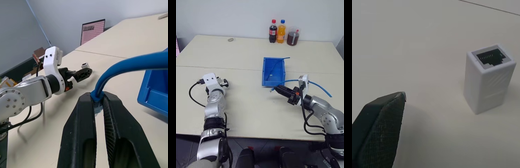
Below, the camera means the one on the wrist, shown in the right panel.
> How far should the jaws open to grab the upright coupler @ (x=488, y=78)? A rough figure will do. Use a full sentence.
A gripper closing on the upright coupler @ (x=488, y=78) needs an opening of about 26mm.
> How much distance separates the camera from the upright coupler @ (x=488, y=78)? A rough figure will do. Use a full sentence.
The camera is separated from the upright coupler @ (x=488, y=78) by 99mm.
